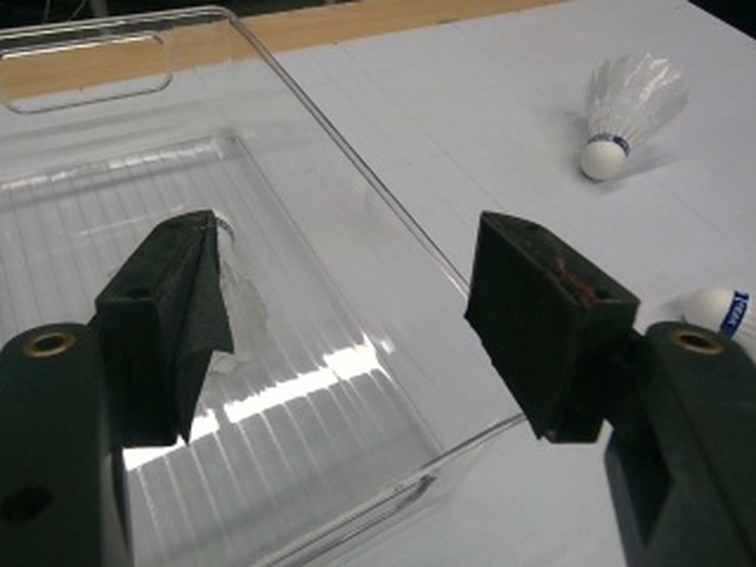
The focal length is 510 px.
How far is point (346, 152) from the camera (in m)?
0.21
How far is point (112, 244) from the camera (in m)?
0.26
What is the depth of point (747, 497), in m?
0.05
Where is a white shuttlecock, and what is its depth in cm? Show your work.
Location: (636, 88)
Edges: (586, 142), (666, 61)
Size in pixels = sqrt((666 - 586)^2 + (142 - 61)^2) = 114 px
Real size ≈ 7.1 cm
Depth = focal length * real size / size in pixels = 510 * 7.1 / 114 = 31.8 cm
